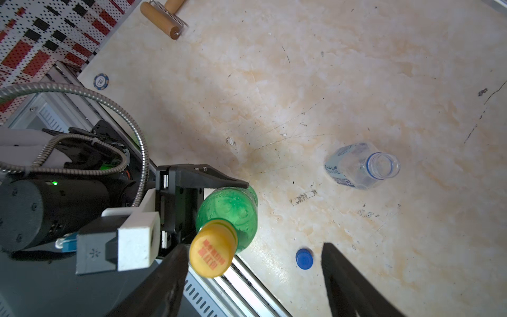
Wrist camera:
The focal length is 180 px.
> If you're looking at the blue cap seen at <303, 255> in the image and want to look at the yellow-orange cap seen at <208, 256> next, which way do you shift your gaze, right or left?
left
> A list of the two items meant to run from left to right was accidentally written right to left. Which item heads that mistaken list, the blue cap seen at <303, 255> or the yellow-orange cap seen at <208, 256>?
the blue cap
